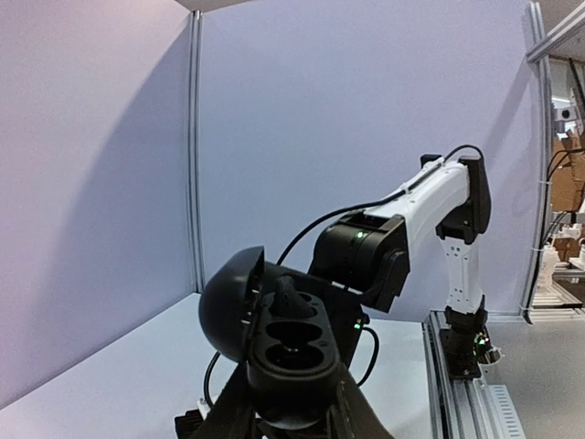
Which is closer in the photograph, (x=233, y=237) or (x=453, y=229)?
(x=453, y=229)

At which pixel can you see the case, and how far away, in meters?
(297, 352), 0.075 meters

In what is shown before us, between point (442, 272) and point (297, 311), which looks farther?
point (442, 272)

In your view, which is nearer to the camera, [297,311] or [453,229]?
[297,311]

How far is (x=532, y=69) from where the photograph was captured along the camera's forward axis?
601mm

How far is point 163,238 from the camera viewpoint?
2.773ft

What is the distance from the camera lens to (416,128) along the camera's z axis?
73.9 cm

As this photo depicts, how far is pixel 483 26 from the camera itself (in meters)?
0.626

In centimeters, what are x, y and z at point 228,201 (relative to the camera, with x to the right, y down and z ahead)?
(-18.8, -3.8, 94.0)

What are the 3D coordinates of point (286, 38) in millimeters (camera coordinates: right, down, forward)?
(-9, -505, 804)

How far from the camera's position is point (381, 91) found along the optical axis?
0.751 metres

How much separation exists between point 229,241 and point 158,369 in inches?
18.78

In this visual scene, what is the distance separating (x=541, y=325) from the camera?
62.8 centimetres

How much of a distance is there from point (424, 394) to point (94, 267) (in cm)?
73.3

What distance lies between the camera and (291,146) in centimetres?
85.1

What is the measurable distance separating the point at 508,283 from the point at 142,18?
4.030 ft

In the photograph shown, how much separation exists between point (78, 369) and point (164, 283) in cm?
38.5

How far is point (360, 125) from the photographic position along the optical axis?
784 millimetres

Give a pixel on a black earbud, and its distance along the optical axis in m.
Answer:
(292, 298), 0.096 m
